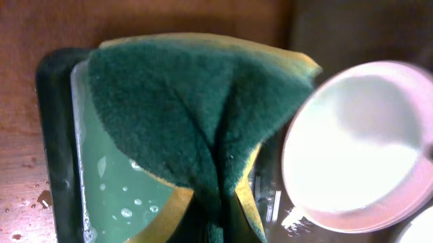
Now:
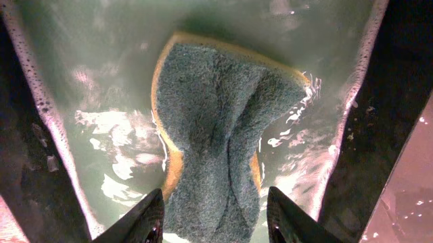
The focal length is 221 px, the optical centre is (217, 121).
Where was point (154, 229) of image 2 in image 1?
on the gripper
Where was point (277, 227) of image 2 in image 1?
on the gripper
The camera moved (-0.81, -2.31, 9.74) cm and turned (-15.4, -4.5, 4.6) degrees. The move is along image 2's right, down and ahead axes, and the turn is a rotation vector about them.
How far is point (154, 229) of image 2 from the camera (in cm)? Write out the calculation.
Match in image 1: it moves with the camera, so can't triangulate
Depth by eye ≈ 8.3 cm
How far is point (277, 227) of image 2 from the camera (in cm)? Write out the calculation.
Match in image 1: it moves with the camera, so can't triangulate
Depth by eye ≈ 7.8 cm
